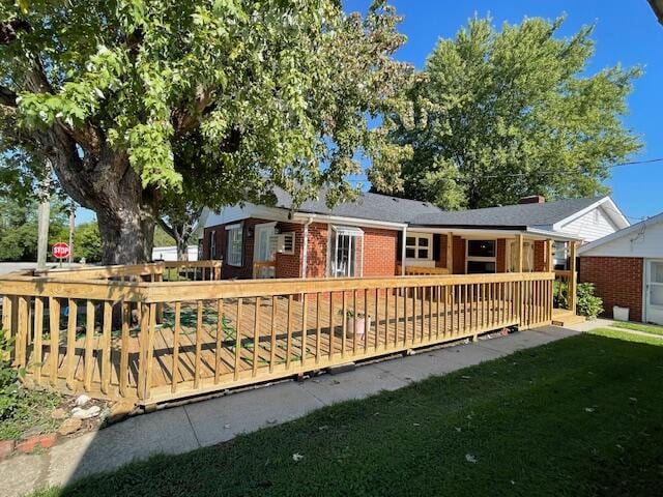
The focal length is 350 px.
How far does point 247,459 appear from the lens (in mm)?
2887

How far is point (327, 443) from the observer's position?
124 inches

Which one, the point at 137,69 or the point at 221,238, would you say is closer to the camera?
the point at 137,69

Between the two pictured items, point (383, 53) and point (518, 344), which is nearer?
point (518, 344)

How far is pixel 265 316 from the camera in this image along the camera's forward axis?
8.20 metres

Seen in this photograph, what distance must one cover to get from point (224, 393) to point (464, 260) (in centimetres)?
1183

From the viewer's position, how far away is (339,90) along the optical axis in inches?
292

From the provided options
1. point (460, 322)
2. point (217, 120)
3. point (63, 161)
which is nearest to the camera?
point (217, 120)

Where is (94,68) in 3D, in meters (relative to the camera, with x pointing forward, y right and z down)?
(3.75, -2.53, -1.92)

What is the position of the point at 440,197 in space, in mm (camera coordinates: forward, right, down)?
(21266, 6613, -3103)

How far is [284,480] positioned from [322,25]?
22.9ft

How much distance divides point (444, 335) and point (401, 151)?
4.65 metres

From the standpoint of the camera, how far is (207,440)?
321 centimetres

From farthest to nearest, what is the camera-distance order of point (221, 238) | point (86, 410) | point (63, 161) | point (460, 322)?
1. point (221, 238)
2. point (460, 322)
3. point (63, 161)
4. point (86, 410)

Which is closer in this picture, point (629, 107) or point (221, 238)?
point (221, 238)

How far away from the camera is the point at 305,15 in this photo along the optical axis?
15.1 feet

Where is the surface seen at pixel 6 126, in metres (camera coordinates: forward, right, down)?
(6.88, -6.35, -2.38)

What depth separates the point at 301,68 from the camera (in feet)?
19.1

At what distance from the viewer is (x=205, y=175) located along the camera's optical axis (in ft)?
25.2

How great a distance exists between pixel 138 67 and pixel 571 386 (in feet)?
21.8

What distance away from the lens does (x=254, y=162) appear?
780cm

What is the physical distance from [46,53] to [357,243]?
8760 mm

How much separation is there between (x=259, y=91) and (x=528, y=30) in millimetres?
25143
